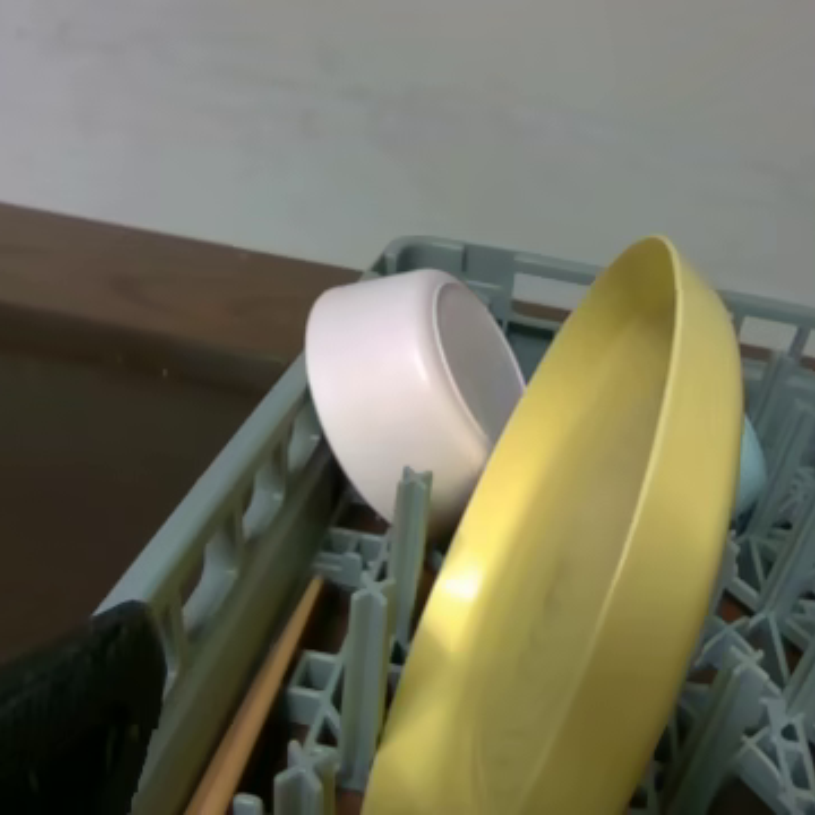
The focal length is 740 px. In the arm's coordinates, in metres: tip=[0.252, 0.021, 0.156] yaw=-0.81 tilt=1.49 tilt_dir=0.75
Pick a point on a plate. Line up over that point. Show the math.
Plate: at (580, 544)
Going straight down, the gripper lands at: (500, 763)
Offset right in the image ≈ 0.030 m
Offset up in the image ≈ 0.121 m
Image right, in the arm's axes = (cos(yaw), sin(yaw)) = (cos(-0.81), sin(-0.81)) = (0.689, -0.724)
Image up, in the arm's axes = (-sin(yaw), cos(yaw)) = (0.724, 0.689)
Move = offset right * image right + offset up * image up = 0.030 * (0.689, -0.724) + 0.121 * (0.724, 0.689) = (0.108, 0.062) m
New position = tip + move = (0.252, 0.021) + (0.108, 0.062) = (0.360, 0.083) m
Length of the move = sqrt(0.108^2 + 0.062^2) = 0.125 m
Lined up before moving (within 0.02 m)? 0.125 >= 0.02, so no
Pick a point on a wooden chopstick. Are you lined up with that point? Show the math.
Wooden chopstick: at (263, 702)
Going straight down, the gripper lands at: (500, 763)
Offset right in the image ≈ -0.069 m
Offset up in the image ≈ 0.097 m
Image right, in the arm's axes = (cos(yaw), sin(yaw)) = (cos(-0.81), sin(-0.81)) = (0.689, -0.724)
Image up, in the arm's axes = (-sin(yaw), cos(yaw)) = (0.724, 0.689)
Move = offset right * image right + offset up * image up = -0.069 * (0.689, -0.724) + 0.097 * (0.724, 0.689) = (0.023, 0.117) m
New position = tip + move = (0.252, 0.021) + (0.023, 0.117) = (0.275, 0.138) m
Length of the move = sqrt(0.023^2 + 0.117^2) = 0.119 m
Lined up (within 0.02 m)? 0.119 >= 0.02, so no
